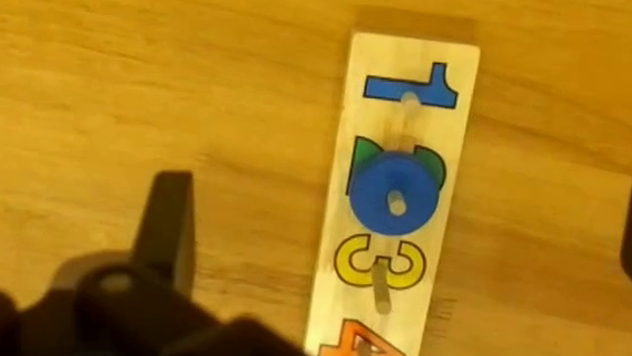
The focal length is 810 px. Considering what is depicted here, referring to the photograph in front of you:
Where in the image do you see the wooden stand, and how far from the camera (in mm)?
(412, 51), 346 mm

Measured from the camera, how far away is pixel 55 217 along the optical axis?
1.220 feet

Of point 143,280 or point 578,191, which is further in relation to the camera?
point 578,191

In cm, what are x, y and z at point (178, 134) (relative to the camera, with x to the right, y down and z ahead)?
(-6.1, -2.0, 35.8)

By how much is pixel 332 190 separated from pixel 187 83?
8.1 cm

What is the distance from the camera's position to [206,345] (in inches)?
3.70

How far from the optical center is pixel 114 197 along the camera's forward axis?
14.50 inches

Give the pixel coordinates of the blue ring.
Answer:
(374, 203)

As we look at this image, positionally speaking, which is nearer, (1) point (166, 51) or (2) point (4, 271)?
(1) point (166, 51)

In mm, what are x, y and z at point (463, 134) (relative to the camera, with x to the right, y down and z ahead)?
(65, -20, 363)

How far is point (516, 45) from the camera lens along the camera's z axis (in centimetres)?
35.3

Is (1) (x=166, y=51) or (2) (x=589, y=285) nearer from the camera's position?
(1) (x=166, y=51)

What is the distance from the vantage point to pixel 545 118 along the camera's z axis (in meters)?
0.36

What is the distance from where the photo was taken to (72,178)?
1.197ft

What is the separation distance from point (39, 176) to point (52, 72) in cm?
5.0

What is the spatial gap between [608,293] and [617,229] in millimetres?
32

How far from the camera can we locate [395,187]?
1.184 ft

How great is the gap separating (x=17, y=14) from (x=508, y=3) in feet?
0.69

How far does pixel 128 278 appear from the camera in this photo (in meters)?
0.11
